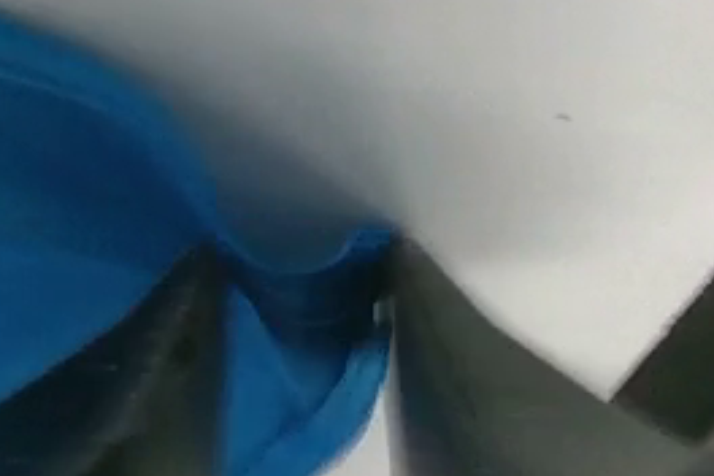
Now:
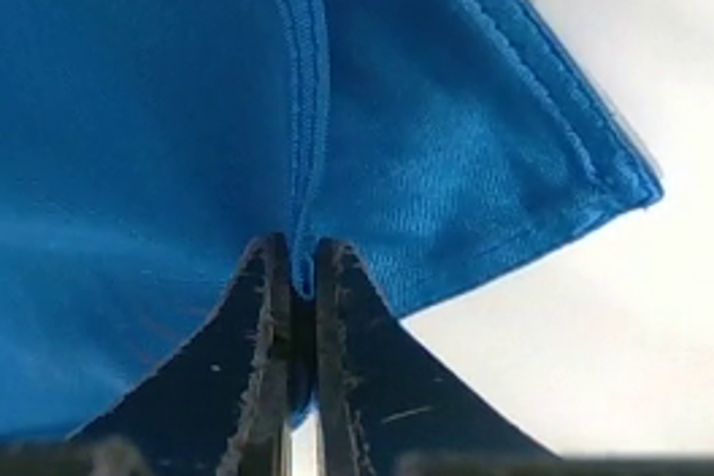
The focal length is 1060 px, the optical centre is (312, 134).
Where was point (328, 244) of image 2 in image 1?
on the gripper
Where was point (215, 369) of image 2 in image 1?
on the gripper
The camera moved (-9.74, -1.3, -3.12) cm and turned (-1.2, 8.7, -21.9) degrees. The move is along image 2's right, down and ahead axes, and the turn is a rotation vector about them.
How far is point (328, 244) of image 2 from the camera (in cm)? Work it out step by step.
Same point in image 1: it moves with the camera, so can't triangulate
Estimated depth ~ 14.1 cm
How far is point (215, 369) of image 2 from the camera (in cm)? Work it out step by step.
Same point in image 1: it moves with the camera, so can't triangulate
Estimated depth ~ 9.6 cm
